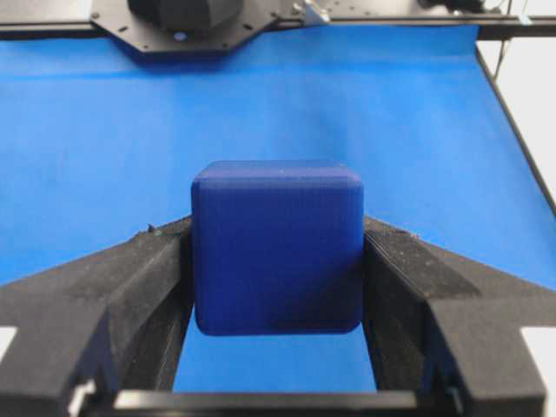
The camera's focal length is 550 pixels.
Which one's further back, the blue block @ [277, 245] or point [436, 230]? Point [436, 230] is the farther one.
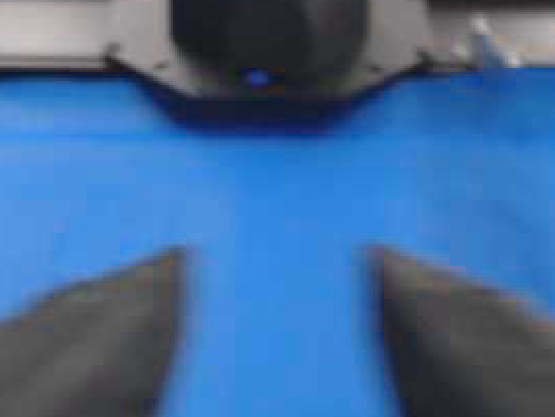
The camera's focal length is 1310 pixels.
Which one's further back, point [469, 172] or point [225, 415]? Point [469, 172] is the farther one.
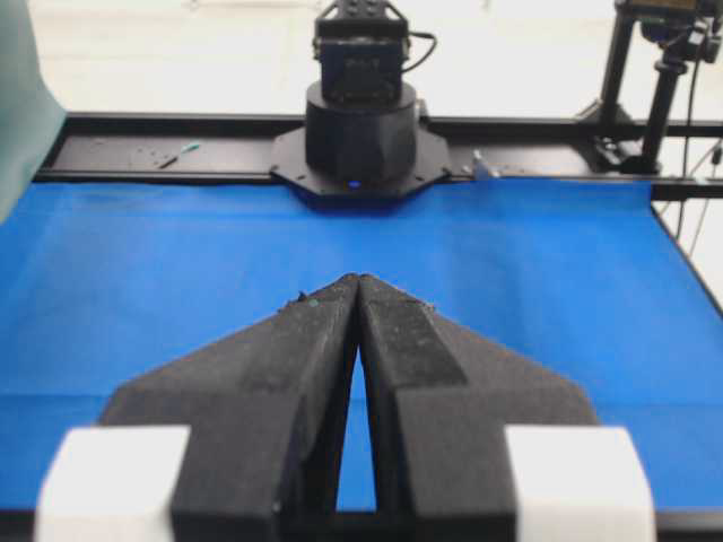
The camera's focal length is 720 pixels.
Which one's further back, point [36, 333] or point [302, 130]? Point [302, 130] is the farther one.
